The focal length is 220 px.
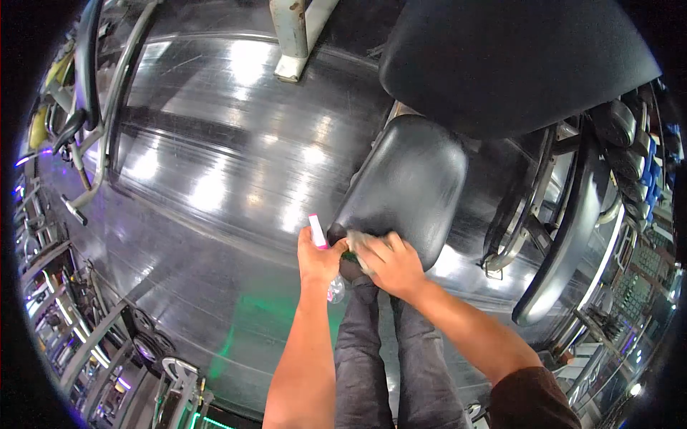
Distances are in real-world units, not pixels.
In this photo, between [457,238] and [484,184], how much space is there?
0.302 metres

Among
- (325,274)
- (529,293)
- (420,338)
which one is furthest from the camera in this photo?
(529,293)

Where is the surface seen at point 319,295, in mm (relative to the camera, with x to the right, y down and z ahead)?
(-54, 126, 332)

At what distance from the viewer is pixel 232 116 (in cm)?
75.2

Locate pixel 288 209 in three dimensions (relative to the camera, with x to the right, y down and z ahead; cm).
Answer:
(-25.9, -2.6, 85.1)

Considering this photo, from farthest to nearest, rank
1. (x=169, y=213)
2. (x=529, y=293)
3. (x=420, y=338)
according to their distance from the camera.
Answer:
1. (x=169, y=213)
2. (x=529, y=293)
3. (x=420, y=338)

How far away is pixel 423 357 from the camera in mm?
485

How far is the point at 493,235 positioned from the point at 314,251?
1004 millimetres

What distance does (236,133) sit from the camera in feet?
2.532

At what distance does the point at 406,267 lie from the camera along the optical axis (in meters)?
0.364

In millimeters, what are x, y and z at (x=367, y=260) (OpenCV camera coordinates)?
(23, 77, 379)

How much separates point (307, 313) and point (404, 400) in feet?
1.406

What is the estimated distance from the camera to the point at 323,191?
839mm

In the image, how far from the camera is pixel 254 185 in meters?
0.830

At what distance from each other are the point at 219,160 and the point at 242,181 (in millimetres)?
146

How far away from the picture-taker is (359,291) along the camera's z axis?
838mm

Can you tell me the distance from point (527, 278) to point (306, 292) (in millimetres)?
1495

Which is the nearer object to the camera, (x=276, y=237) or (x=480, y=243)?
(x=276, y=237)

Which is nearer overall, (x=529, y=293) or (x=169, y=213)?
(x=529, y=293)

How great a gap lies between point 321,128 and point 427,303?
69.1 cm

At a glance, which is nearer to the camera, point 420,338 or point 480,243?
point 420,338

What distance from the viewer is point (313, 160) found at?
31.95 inches

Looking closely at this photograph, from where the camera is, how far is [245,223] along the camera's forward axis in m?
0.872
